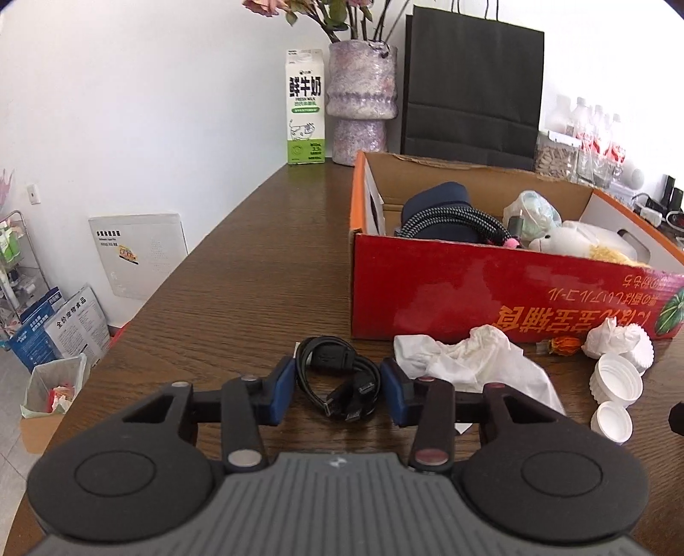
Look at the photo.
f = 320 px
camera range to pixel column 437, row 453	6.0 cm
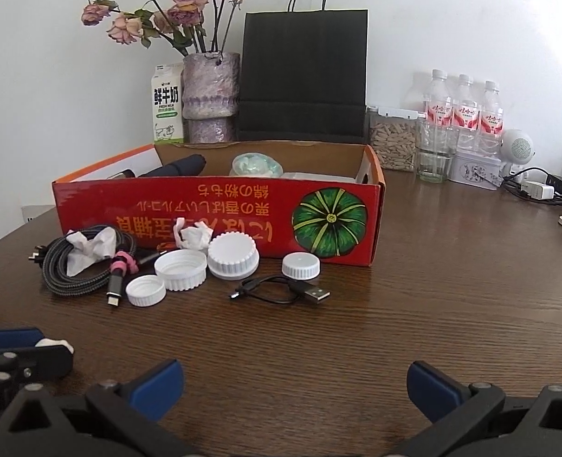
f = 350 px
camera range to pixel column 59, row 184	30.6 cm
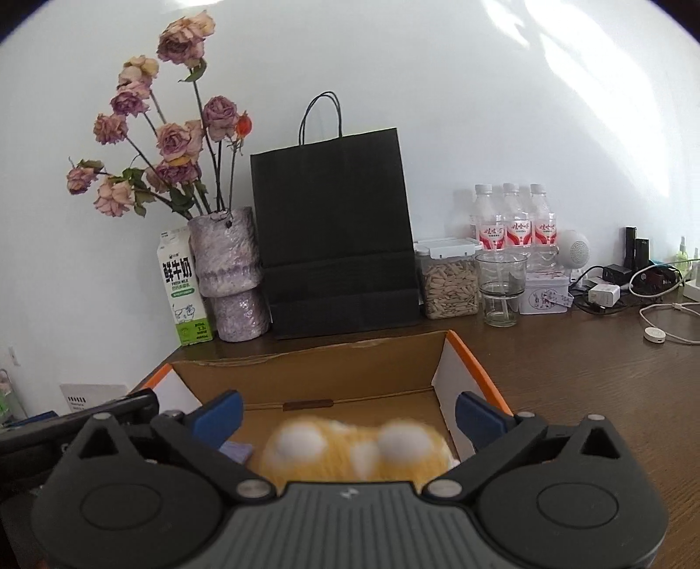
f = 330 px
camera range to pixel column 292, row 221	51.6 cm
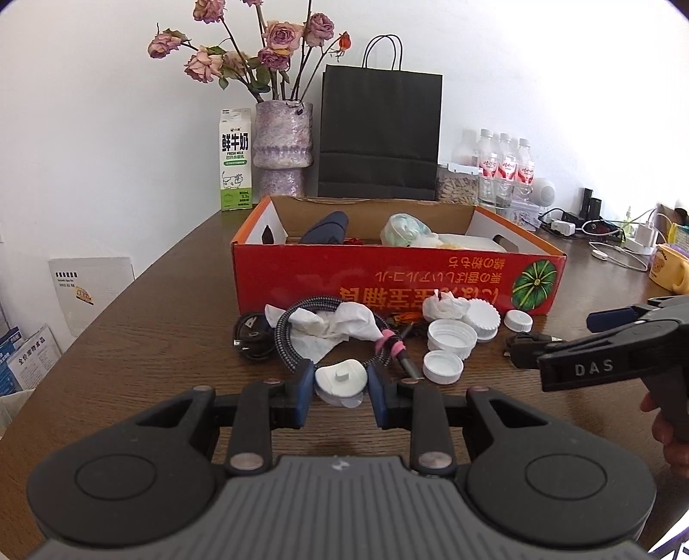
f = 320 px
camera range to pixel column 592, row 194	75.5 cm
